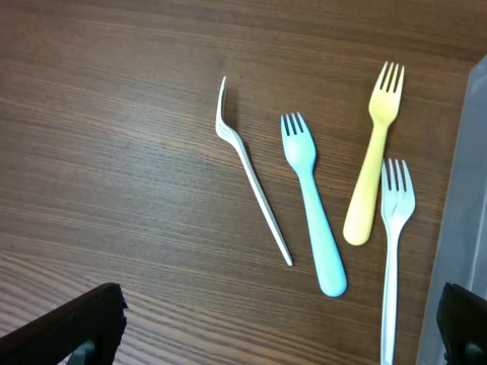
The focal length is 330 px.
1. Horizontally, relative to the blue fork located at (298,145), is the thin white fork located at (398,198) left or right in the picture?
Right.
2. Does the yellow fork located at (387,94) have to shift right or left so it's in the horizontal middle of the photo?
Left.
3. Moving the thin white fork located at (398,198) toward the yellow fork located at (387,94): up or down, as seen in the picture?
Up.
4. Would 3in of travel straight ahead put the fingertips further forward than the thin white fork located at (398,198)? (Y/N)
N.
